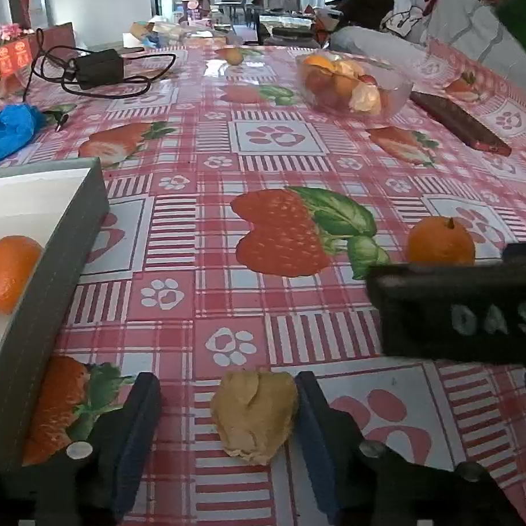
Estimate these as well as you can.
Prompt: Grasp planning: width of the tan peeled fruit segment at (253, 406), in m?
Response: Best guess: 0.026 m.

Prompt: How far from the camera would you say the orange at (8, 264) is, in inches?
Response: 5.1 in, roughly.

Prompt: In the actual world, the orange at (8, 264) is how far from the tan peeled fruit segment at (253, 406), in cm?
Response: I'd say 11.4 cm.

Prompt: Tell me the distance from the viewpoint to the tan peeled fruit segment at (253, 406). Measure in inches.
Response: Around 4.1 in.

